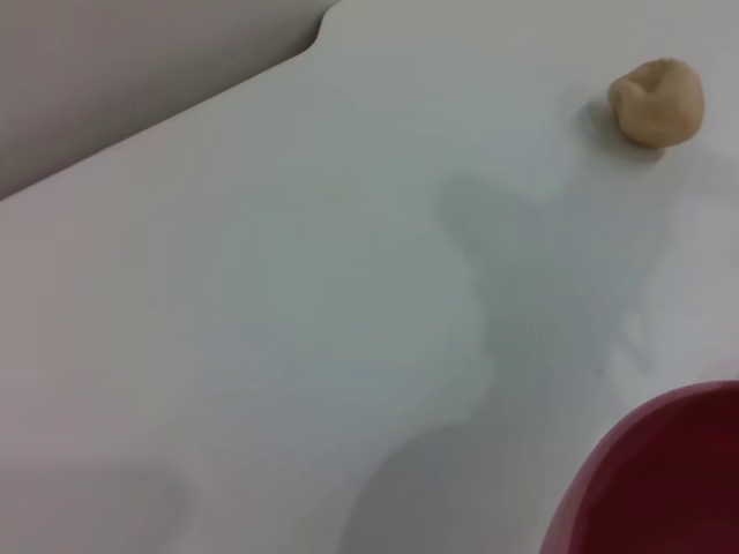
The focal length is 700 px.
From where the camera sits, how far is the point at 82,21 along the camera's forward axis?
33.6cm

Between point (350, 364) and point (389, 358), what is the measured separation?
2.0 centimetres

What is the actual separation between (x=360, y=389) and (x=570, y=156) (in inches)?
8.99

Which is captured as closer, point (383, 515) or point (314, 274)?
point (383, 515)

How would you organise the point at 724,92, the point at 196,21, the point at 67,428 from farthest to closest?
1. the point at 724,92
2. the point at 196,21
3. the point at 67,428

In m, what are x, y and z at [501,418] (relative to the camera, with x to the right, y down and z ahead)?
(0.064, 0.064, 0.325)

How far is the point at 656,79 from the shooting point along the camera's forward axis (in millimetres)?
453

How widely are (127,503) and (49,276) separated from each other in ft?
0.368

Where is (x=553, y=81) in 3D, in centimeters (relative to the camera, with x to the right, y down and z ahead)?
(13.4, -14.0, 49.7)

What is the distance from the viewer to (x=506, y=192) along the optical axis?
0.418 metres

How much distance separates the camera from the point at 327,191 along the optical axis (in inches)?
15.23

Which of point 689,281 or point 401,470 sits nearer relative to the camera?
point 401,470

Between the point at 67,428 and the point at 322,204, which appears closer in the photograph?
the point at 67,428

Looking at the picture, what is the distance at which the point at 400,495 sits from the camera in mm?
293

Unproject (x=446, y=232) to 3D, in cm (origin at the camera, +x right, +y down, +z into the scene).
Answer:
(4.7, -2.6, 38.8)

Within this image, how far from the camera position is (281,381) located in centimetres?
31.1

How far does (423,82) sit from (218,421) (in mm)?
273

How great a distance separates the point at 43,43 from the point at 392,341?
21.3 centimetres

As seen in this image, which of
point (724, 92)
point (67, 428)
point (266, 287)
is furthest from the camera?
point (724, 92)

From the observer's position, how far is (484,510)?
0.297 meters

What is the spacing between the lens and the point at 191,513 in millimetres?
270

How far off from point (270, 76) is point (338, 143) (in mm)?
65

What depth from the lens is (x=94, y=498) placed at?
0.266m
